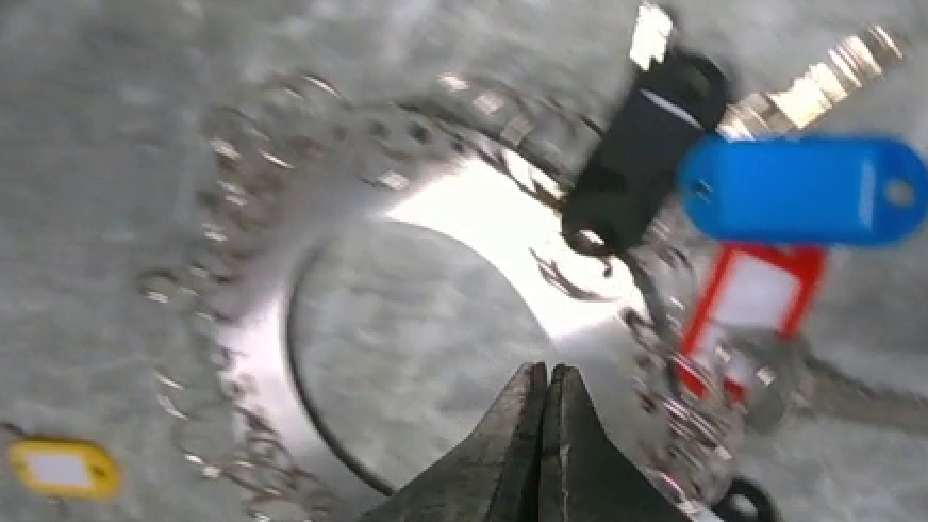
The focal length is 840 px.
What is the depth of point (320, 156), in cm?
21.4
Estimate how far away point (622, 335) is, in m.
0.199
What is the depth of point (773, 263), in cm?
17.9
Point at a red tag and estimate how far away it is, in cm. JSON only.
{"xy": [763, 286], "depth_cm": 18.2}
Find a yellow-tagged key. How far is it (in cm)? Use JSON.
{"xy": [58, 467], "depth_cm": 29.6}
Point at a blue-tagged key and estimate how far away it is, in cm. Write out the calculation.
Position in the image: (829, 190)
Opposite edges: (805, 137), (805, 243)
Size in the image = 243 - 137 = 106 px
Real size ≈ 2.1 cm
Depth = focal length × real size / size in the image = 840 × 2.1 / 106 = 16.6 cm
